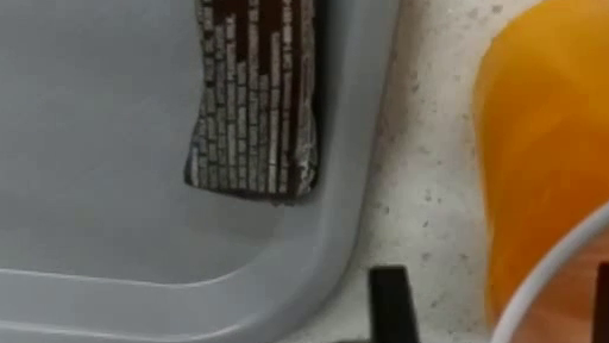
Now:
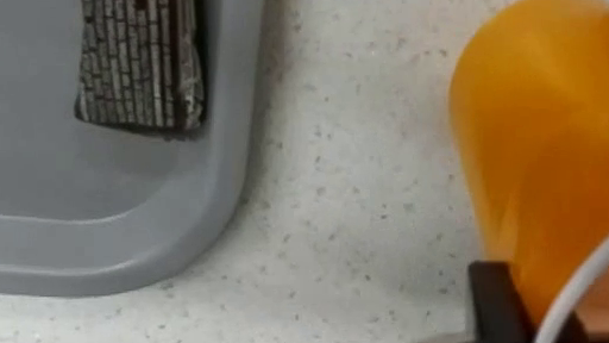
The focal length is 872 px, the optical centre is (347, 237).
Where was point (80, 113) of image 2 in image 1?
[190, 179]
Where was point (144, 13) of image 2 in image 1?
[266, 78]
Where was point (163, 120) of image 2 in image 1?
[276, 187]
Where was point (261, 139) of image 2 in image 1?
[368, 203]
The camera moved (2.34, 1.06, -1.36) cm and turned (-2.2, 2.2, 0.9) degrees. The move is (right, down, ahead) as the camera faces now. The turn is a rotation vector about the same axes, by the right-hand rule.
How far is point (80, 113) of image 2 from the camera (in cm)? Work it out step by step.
Same point in image 1: (190, 179)
Lens distortion: small
Corrected for the turn = (190, 179) rotated by (2.2, -2.2, -0.9) degrees = (153, 147)
Parallax in x = 153 − 80 = 73 px
Pixels from centre = 153 − 347 = -194 px
Depth = (focal length × move right − pixels from centre × move ahead) ÷ parallax = (872 × 2.34 − (-194) × (-1.36)) ÷ 73 = (2040.48 − 263.84) ÷ 73 = 1776.64 ÷ 73 = 24.3 cm
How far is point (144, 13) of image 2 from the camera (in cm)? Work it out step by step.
Same point in image 1: (266, 78)
Lens distortion: small
Corrected for the turn = (266, 78) rotated by (2.2, -2.2, -0.9) degrees = (229, 44)
Parallax in x = 229 − 144 = 85 px
Pixels from centre = 229 − 347 = -118 px
Depth = (focal length × move right − pixels from centre × move ahead) ÷ parallax = (872 × 2.34 − (-118) × (-1.36)) ÷ 85 = (2040.48 − 160.48) ÷ 85 = 1880 ÷ 85 = 22.1 cm
